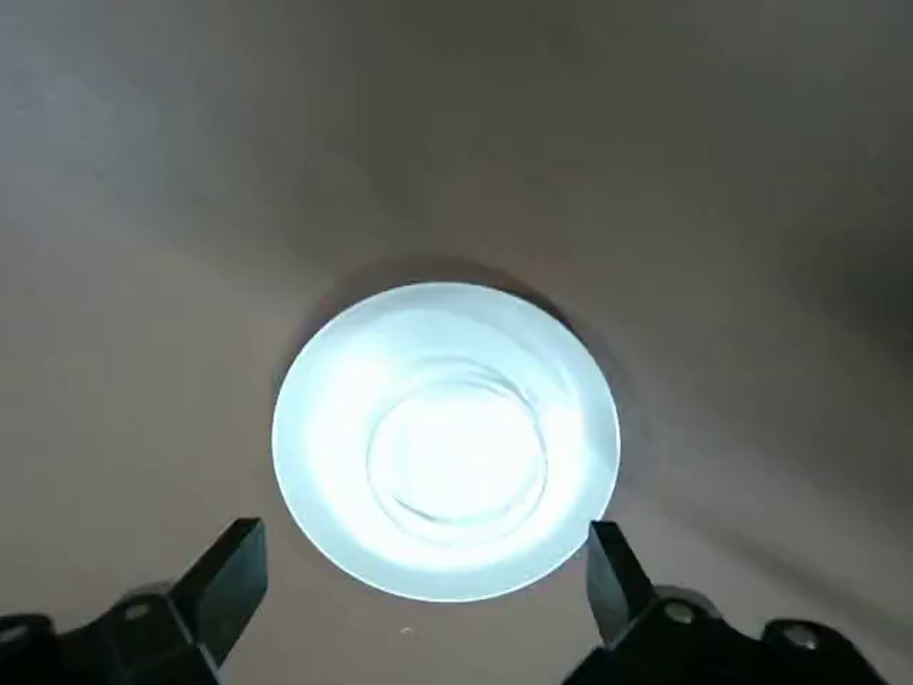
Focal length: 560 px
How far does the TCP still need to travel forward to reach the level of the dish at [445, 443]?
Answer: Along the gripper's pointing direction, the dish at [445, 443] lies ahead of the fingertips by 144 millimetres.
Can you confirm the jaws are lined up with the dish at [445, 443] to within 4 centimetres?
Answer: Yes.
